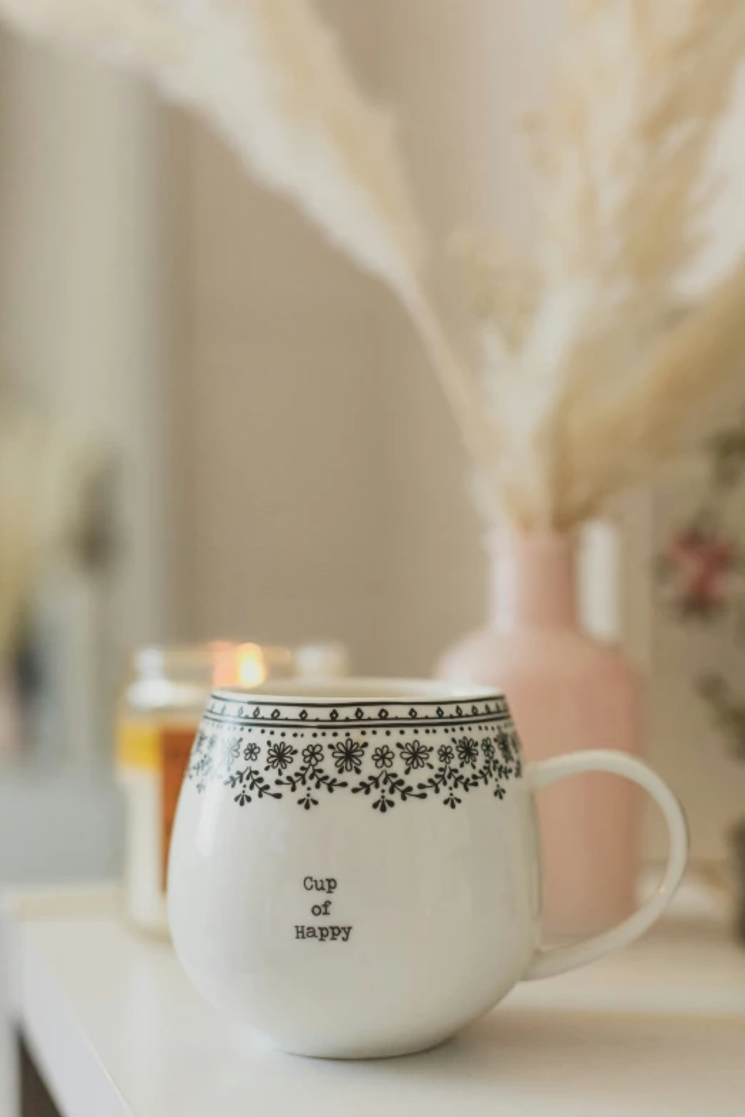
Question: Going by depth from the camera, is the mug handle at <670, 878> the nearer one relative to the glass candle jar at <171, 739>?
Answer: yes

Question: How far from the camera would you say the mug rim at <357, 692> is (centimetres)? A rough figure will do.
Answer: I'd estimate 59 cm.

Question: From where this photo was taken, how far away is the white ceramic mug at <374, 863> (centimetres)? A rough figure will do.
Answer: It's roughly 52 cm from the lens.

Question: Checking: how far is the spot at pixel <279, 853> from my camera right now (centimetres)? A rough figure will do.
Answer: Its depth is about 52 cm.

